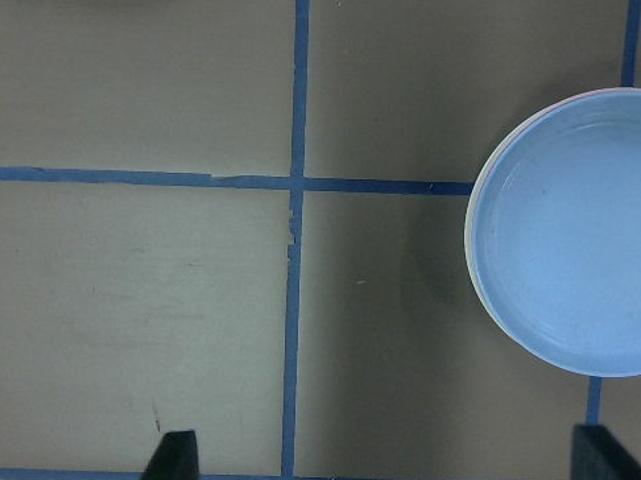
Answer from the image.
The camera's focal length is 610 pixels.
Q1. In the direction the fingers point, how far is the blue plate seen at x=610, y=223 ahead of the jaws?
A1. 304 millimetres

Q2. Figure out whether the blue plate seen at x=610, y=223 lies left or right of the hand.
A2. Right

